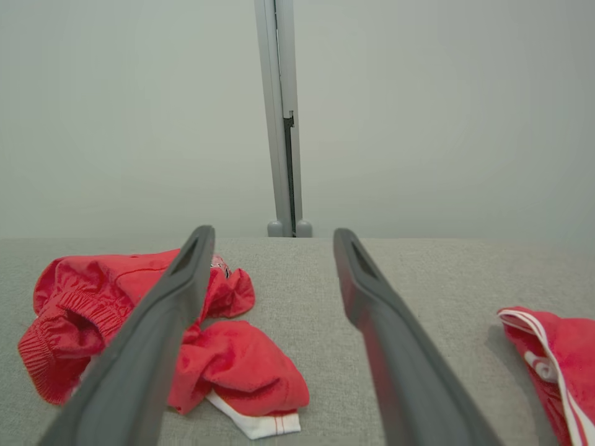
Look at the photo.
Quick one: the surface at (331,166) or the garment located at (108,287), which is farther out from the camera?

The surface at (331,166)

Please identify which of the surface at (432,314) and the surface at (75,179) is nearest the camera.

The surface at (432,314)

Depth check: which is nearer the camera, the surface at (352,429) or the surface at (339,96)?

The surface at (352,429)

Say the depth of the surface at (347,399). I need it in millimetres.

222 millimeters

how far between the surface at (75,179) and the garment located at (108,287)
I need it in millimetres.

688 millimeters

